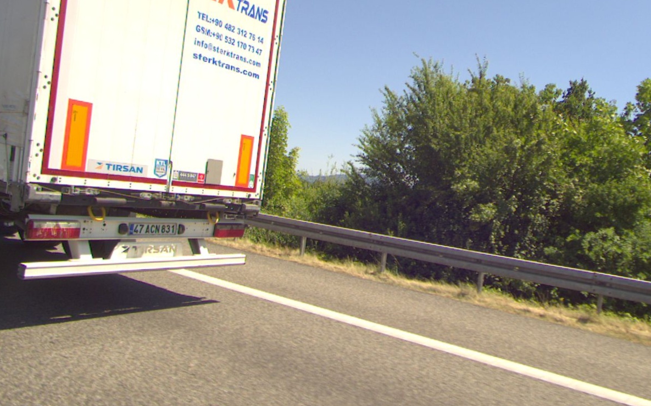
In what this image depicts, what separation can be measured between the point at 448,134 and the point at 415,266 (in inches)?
121

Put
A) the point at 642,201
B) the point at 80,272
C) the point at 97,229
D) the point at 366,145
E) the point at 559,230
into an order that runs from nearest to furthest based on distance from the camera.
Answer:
the point at 97,229 → the point at 80,272 → the point at 642,201 → the point at 559,230 → the point at 366,145

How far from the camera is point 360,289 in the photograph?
8375 millimetres

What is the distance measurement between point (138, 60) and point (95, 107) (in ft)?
1.75

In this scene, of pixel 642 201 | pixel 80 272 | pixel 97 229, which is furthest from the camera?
pixel 642 201

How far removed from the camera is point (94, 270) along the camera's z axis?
7.54 metres

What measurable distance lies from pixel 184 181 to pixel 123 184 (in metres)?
0.54

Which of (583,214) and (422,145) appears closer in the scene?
(583,214)

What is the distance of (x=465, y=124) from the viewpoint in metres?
12.7

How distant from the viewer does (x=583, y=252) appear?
10244 mm

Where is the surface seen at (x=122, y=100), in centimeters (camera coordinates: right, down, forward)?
(-138, -69, 395)

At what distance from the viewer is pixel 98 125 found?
391 centimetres

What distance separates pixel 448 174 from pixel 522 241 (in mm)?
2755

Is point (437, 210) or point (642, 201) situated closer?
point (642, 201)

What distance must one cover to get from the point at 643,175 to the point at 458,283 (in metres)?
4.72

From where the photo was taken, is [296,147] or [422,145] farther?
[296,147]

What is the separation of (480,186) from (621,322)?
4.26 meters

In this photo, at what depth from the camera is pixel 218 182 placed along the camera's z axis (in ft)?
15.9

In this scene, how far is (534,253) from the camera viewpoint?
37.4 ft

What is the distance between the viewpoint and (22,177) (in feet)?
15.0

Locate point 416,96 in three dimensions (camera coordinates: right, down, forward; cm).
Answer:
(235, -261, 1359)

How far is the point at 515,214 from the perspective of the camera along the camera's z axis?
1142cm

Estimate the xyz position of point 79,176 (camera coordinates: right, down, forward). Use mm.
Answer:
(-1714, -182, 4095)
